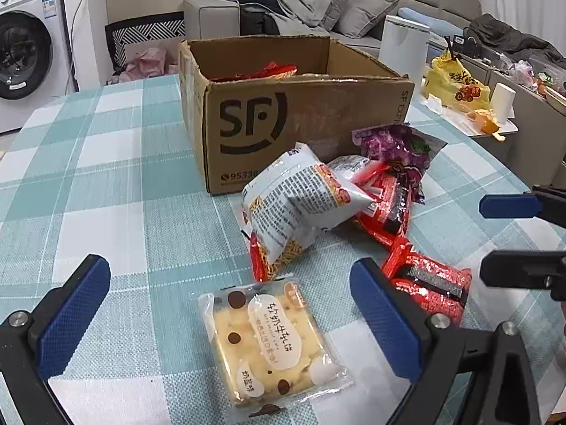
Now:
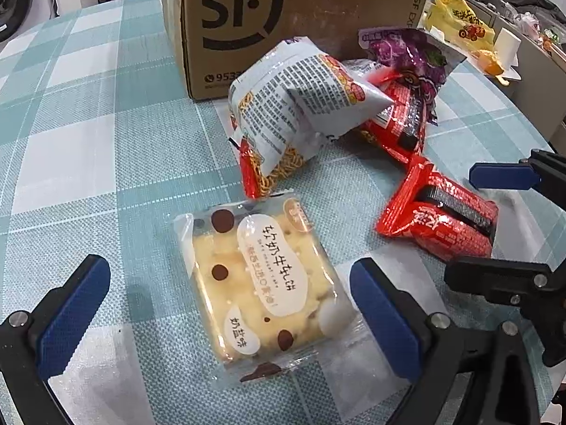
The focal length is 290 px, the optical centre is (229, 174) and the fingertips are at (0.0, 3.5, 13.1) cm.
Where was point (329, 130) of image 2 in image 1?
[323, 224]
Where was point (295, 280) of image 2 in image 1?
[292, 343]
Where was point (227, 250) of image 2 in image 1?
[240, 321]
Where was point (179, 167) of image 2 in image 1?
[200, 253]
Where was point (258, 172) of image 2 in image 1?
[265, 260]
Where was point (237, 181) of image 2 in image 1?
[248, 267]
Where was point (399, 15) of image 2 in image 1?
[389, 108]
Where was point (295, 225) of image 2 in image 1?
[293, 302]
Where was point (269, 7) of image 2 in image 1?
[276, 118]
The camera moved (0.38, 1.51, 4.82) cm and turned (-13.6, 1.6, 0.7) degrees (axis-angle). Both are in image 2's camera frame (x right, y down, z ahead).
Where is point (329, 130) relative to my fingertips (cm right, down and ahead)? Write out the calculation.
Same point in image 1: (323, 224)
Lens distortion: too large to triangulate
Estimated depth ≈ 17.4 cm
Right of the camera ≈ 6.3 cm
Down from the camera ≈ -2.8 cm
Offset = (right, down, depth) - fingertips = (6.3, -2.8, 17.4) - (0.0, 3.5, 13.1) = (6.3, -6.3, 4.3) cm
Would closing now pinch that exact spot? no
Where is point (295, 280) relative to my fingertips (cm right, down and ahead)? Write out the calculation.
Same point in image 1: (292, 343)
Lens distortion: too large to triangulate
Estimated depth ≈ 13.1 cm
Right of the camera ≈ 3.2 cm
Down from the camera ≈ 5.1 cm
Offset = (right, down, depth) - fingertips = (3.2, 5.1, 13.1) - (0.0, 3.5, 13.1) = (3.2, 1.6, 0.0) cm
Would closing now pinch that exact spot? maybe
